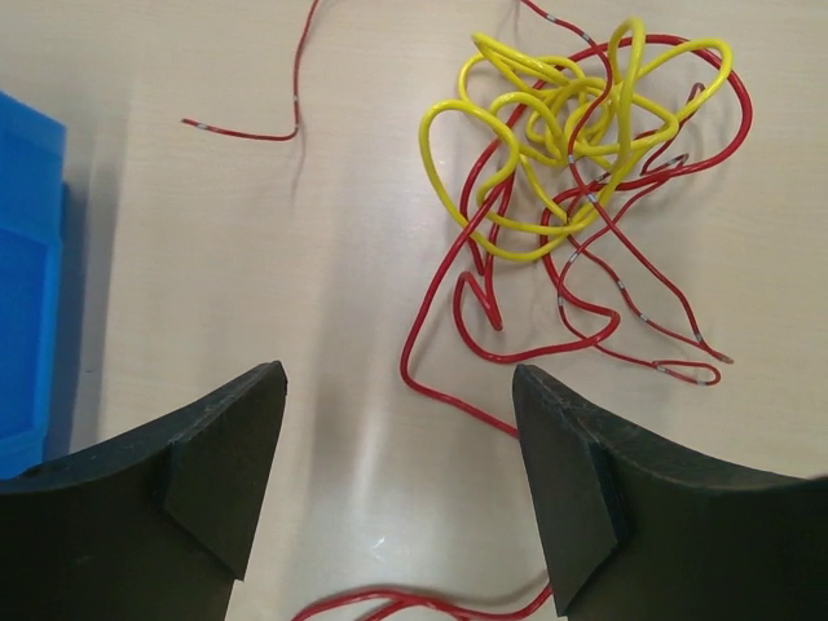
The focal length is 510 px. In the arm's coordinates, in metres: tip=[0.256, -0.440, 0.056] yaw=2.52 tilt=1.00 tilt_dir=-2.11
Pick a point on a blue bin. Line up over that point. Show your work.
Blue bin: pixel (32, 139)
Going straight down, the gripper lands at: (414, 372)
Offset right in the image ~ -0.120 m
Offset up in the image ~ 0.076 m
Image right, in the arm's axes = (cos(yaw), sin(yaw)) = (cos(2.52), sin(2.52)) = (-0.813, 0.582)
Image up, in the arm's axes = (-sin(yaw), cos(yaw)) = (-0.582, -0.813)
Move = offset right * image right + offset up * image up = -0.120 * (-0.813, 0.582) + 0.076 * (-0.582, -0.813) = (0.053, -0.132) m
Target = tip + move = (0.256, -0.440) + (0.053, -0.132) = (0.309, -0.572) m
Distance to move = sqrt(0.053**2 + (-0.132)**2) = 0.142 m
Lined up already (within 0.02 m)? 0.142 >= 0.02, so no
